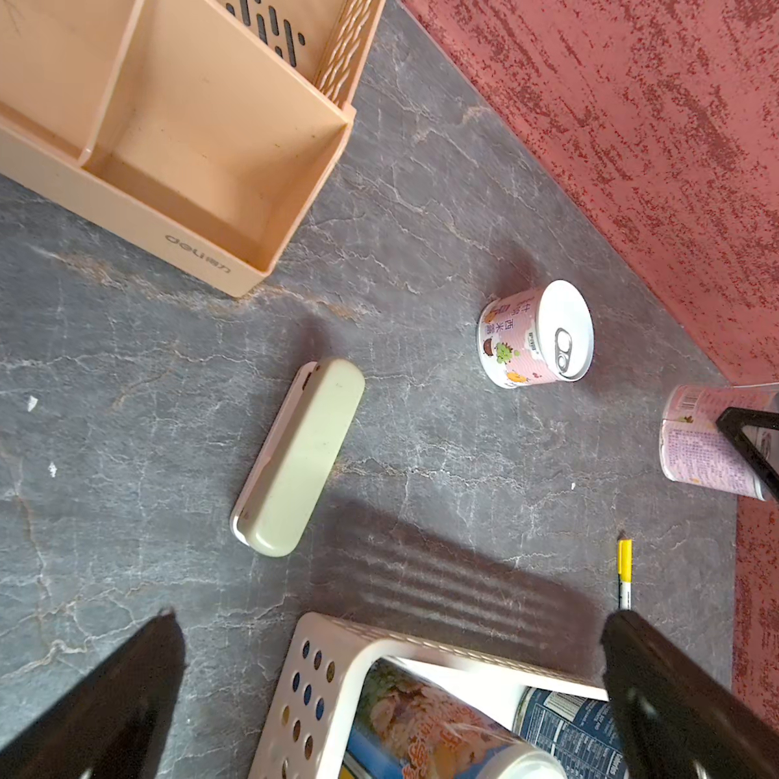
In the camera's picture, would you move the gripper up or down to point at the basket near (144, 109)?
Nudge it up.
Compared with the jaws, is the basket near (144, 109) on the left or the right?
Left!
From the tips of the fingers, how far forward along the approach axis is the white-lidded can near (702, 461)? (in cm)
19.6 centimetres along the approach axis.
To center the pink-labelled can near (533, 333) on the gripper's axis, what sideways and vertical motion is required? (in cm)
To center the pink-labelled can near (533, 333) on the tool axis, the gripper moves 10.6 centimetres to the right and 2.7 centimetres down.
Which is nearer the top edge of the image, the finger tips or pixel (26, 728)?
The finger tips are nearer the top of the image than pixel (26, 728).
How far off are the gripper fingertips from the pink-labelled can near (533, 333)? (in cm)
27.0 centimetres, roughly.
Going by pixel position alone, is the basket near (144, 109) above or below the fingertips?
In the picture, the basket near (144, 109) is above the fingertips.
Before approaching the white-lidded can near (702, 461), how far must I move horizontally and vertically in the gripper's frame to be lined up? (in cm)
To center the white-lidded can near (702, 461) on the tool axis, the gripper moves 22.4 centimetres to the right and 9.9 centimetres down.
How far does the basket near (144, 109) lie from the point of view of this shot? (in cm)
The camera is 22.0 centimetres from the basket near (144, 109).
